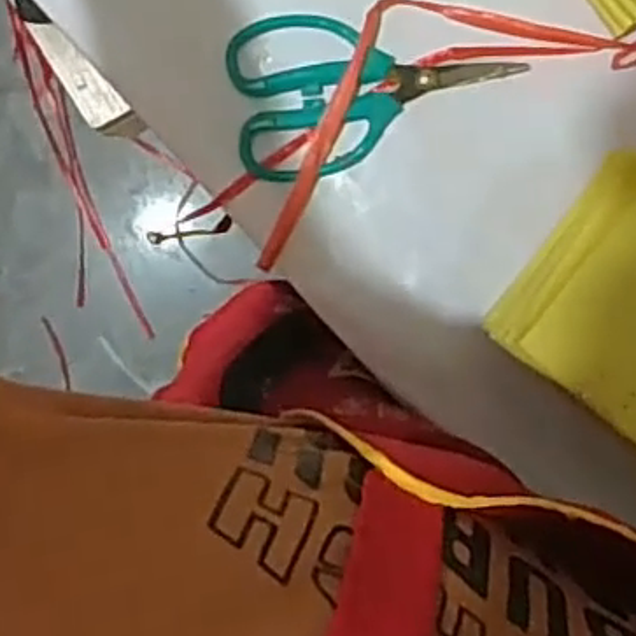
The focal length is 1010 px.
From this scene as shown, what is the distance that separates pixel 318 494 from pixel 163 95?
12.71 inches

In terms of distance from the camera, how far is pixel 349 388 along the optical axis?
0.574 m

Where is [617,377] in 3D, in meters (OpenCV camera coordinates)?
(0.139, 0.028, 0.462)

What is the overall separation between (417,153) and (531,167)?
0.064 m

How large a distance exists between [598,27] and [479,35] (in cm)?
6.6

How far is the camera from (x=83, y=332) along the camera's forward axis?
1.459m

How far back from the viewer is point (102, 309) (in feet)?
4.785

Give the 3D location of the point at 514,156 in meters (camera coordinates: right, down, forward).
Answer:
(0.108, -0.088, 0.541)

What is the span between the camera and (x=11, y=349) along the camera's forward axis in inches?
57.24

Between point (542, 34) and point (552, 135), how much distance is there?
0.056 m

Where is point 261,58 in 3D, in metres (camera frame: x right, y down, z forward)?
(-0.030, -0.137, 0.530)

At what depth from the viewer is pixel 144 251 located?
1450 millimetres

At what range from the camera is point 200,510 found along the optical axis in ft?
0.759

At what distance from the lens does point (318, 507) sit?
25.8cm

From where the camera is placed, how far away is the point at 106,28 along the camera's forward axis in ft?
1.722

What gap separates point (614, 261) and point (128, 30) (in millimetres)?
274

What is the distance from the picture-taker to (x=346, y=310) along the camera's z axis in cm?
54.6

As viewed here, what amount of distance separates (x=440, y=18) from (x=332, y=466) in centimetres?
32.4
